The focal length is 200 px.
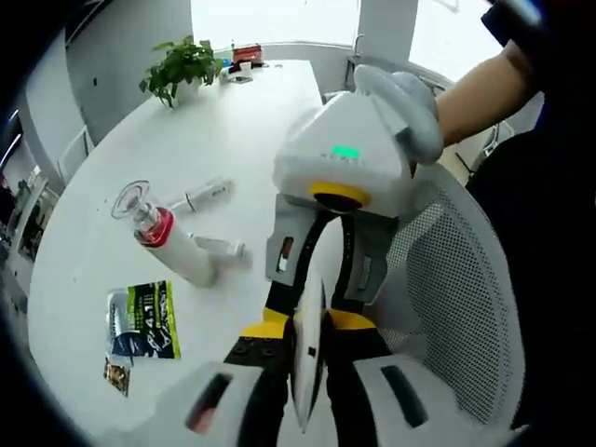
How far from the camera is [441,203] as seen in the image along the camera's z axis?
0.177 metres

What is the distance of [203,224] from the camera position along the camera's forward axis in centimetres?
29.5

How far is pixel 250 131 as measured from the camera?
18.11 inches

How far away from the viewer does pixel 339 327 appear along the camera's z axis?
0.087m

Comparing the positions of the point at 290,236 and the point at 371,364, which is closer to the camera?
the point at 371,364

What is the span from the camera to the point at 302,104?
22.55 inches

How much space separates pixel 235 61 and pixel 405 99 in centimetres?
149.9

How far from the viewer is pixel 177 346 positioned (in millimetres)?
183

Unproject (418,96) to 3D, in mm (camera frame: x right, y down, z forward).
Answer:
(53, -57, 63)

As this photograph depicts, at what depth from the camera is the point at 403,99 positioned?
6.4cm

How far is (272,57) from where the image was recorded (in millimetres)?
1513

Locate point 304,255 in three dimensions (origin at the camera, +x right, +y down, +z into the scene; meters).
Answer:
(0.002, 0.024, 0.139)

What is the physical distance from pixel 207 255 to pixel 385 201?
0.232m

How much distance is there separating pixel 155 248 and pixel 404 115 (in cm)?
20.3

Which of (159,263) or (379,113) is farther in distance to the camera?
(159,263)

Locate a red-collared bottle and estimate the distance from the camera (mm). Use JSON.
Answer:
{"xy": [168, 244], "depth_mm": 149}

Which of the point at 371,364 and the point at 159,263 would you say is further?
the point at 159,263

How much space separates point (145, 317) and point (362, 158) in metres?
0.326
